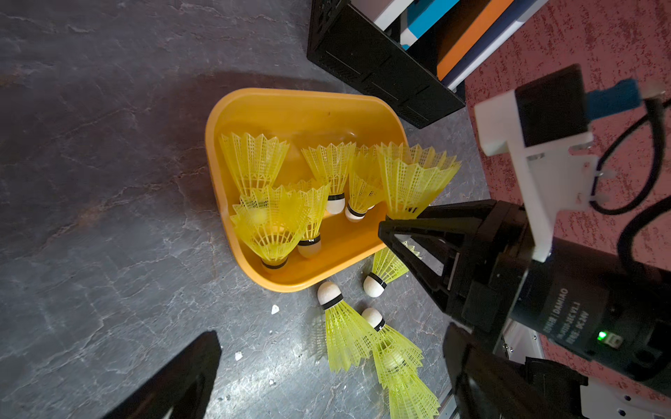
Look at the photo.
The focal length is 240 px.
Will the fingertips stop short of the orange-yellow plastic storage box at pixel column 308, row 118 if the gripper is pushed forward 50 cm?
nope
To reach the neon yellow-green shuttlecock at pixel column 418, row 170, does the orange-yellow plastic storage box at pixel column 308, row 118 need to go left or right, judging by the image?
right
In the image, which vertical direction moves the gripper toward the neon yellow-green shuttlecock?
up
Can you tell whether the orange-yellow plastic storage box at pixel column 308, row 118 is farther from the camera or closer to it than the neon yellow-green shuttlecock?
farther
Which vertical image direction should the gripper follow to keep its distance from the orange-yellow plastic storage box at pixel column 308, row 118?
down
